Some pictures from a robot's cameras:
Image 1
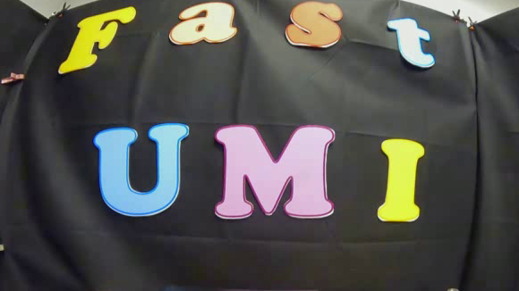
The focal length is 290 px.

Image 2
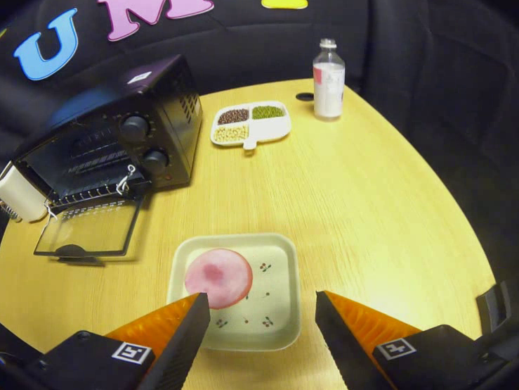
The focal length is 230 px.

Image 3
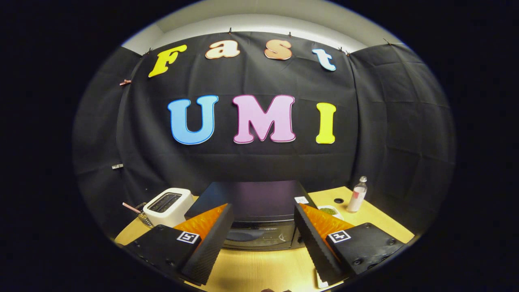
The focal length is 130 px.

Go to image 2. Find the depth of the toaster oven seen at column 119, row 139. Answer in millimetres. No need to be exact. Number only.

254

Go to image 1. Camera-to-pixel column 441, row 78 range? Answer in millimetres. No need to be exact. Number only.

980

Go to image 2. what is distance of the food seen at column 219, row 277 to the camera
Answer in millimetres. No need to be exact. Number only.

237

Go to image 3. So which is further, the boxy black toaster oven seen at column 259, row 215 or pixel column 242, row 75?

pixel column 242, row 75

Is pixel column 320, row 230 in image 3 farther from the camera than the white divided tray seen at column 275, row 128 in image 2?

Nope.

